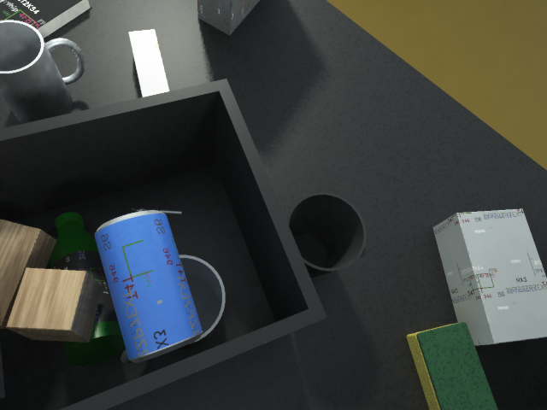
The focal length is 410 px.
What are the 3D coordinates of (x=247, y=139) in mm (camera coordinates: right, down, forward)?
(-26, -65, 408)

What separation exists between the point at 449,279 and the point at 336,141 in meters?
0.254

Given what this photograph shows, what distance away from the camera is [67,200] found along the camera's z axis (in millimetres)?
512

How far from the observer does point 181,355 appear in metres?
0.480

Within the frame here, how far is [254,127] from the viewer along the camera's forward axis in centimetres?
61.2

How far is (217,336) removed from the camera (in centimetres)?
49.4

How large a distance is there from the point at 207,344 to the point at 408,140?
425mm

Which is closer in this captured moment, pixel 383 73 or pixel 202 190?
pixel 202 190

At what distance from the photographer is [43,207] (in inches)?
19.91

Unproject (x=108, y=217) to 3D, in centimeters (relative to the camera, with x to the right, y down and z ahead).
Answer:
(-21.1, 1.6, 52.7)

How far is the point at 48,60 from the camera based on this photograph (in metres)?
0.490

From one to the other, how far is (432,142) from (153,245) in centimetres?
48.4

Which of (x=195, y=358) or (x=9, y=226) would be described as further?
(x=9, y=226)

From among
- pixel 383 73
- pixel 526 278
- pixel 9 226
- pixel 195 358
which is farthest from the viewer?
pixel 383 73

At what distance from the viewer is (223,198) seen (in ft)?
1.838

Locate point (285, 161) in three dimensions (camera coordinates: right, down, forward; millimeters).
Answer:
(17, -63, 599)

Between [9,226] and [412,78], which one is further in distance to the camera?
[412,78]

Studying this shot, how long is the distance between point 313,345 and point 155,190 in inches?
11.23

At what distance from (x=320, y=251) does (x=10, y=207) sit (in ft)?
1.244

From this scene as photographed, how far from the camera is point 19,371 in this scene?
0.450m

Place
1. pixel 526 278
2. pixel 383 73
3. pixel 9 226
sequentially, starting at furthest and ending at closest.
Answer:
pixel 383 73 → pixel 526 278 → pixel 9 226

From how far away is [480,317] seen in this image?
0.503 meters

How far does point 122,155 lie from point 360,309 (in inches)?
13.79
